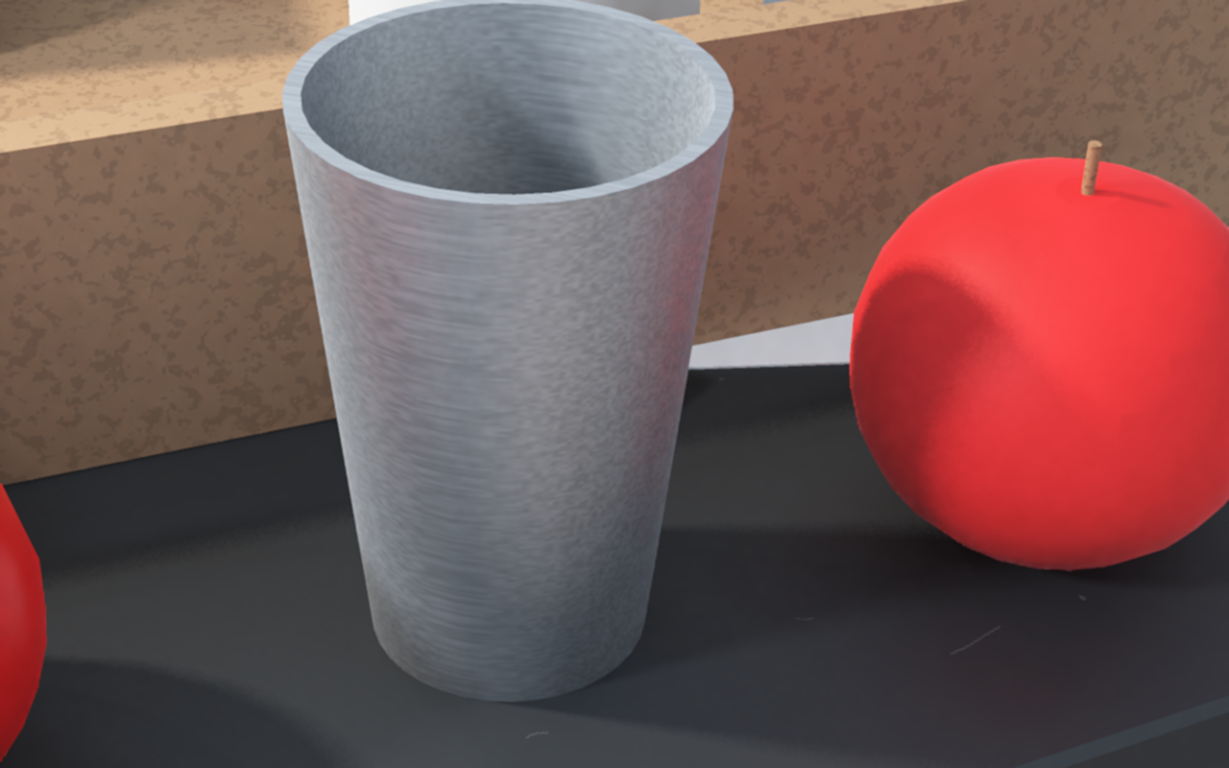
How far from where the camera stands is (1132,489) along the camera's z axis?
1.416 feet

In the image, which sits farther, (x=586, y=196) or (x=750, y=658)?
(x=750, y=658)

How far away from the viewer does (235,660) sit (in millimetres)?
443

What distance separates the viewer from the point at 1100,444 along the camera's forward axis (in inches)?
16.79

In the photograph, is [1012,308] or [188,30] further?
[188,30]

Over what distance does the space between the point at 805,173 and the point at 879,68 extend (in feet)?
0.091

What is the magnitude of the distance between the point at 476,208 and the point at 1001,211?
0.393ft

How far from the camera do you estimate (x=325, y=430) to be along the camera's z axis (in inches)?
19.86

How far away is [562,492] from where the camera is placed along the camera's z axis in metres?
0.405

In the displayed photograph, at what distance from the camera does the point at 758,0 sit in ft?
2.221

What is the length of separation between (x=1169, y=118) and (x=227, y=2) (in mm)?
267

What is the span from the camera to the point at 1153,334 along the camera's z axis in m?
0.425

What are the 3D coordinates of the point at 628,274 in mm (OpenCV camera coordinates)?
(2, -17, 380)

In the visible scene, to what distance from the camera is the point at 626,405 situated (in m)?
0.400

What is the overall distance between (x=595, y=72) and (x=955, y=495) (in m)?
0.102

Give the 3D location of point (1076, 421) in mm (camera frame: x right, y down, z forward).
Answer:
(82, 7, 425)

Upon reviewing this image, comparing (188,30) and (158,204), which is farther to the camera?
(188,30)
